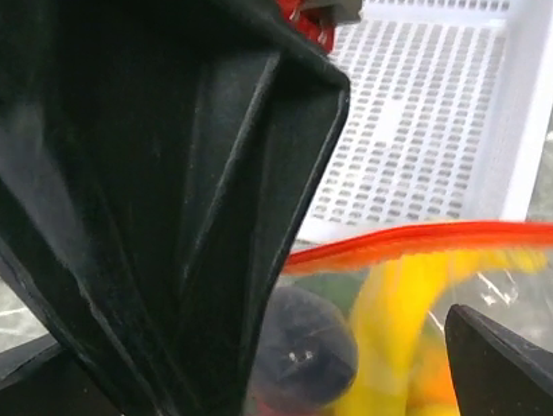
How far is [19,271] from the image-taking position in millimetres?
95

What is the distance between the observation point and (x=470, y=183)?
43.9 centimetres

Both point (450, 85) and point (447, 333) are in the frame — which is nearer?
point (447, 333)

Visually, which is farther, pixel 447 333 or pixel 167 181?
pixel 447 333

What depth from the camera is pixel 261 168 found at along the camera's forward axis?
0.106m

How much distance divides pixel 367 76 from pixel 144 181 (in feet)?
1.580

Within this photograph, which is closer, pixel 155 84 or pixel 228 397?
pixel 155 84

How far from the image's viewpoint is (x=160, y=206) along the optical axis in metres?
0.085

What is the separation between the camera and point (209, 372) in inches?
3.87

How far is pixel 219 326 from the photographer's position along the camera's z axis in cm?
10.0

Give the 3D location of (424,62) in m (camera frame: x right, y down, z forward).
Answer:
(0.146, -0.142, 0.521)

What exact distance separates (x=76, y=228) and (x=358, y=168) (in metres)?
0.416

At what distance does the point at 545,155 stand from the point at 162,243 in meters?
0.433

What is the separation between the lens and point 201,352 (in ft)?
0.316

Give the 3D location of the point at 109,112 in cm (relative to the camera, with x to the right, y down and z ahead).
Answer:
(-2.3, -1.3, 7.5)

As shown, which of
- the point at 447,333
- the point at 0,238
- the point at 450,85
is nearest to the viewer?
the point at 0,238

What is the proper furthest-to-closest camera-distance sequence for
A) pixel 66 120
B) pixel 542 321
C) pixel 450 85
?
pixel 450 85 > pixel 542 321 > pixel 66 120

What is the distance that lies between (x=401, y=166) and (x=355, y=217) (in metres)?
0.064

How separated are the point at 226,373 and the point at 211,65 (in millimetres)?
57

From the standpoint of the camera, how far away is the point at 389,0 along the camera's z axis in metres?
0.556

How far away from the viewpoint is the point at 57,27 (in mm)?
63

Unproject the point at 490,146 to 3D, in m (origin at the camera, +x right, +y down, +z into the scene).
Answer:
(0.185, -0.053, 0.448)
